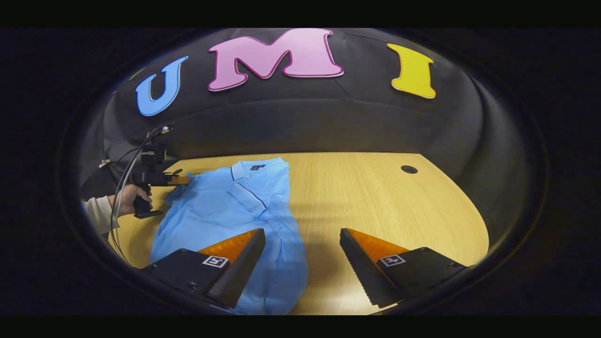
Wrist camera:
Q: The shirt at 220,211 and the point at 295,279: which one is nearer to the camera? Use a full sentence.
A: Of the shirt at 220,211 and the point at 295,279, the lower depth value goes to the point at 295,279.
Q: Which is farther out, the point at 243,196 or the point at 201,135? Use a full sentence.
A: Of the point at 243,196 and the point at 201,135, the more remote from the camera is the point at 201,135.
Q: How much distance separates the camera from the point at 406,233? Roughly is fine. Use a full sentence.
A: The distance from the camera to the point at 406,233 is 19 centimeters.
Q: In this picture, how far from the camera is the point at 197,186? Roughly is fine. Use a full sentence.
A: The picture puts the point at 197,186 at a depth of 38 centimeters.
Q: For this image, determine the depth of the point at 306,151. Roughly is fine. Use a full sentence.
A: The picture puts the point at 306,151 at a depth of 52 centimeters.
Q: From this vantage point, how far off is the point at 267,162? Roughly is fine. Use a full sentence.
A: The point at 267,162 lies at roughly 46 centimeters from the camera.
